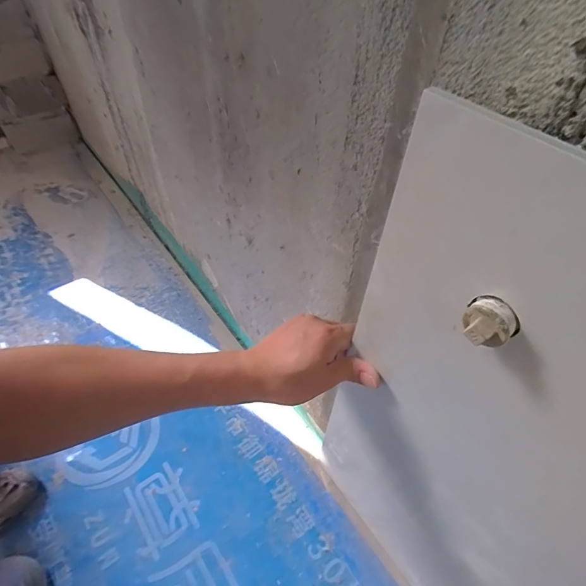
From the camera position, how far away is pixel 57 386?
0.28 m

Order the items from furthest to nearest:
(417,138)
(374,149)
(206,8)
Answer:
(206,8) > (374,149) > (417,138)

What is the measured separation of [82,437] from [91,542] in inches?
14.60

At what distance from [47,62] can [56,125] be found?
18.6 cm

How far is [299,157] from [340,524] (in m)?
0.54

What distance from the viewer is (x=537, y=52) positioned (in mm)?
164

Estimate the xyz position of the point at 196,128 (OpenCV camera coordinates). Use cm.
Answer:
(-13.1, -22.2, 50.1)

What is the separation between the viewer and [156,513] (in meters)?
0.57

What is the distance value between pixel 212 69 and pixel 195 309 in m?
0.53

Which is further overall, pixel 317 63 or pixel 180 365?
pixel 180 365

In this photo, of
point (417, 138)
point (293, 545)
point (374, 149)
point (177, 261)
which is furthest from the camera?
point (177, 261)

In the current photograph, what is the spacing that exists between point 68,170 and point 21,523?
3.117 feet

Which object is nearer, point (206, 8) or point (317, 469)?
point (206, 8)

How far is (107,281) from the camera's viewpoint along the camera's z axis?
0.87 meters

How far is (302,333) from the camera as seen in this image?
1.146 ft

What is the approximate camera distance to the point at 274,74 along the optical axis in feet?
1.04

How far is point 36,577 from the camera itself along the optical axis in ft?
1.63

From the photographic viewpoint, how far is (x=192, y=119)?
49.6 cm

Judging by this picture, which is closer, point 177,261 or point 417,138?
point 417,138

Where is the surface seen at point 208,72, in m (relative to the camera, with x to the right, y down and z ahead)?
(-0.092, -0.241, 0.405)

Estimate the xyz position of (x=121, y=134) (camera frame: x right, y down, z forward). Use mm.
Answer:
(-380, -352, 824)

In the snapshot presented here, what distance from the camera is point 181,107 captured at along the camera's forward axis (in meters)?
0.50

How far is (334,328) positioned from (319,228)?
0.322 feet
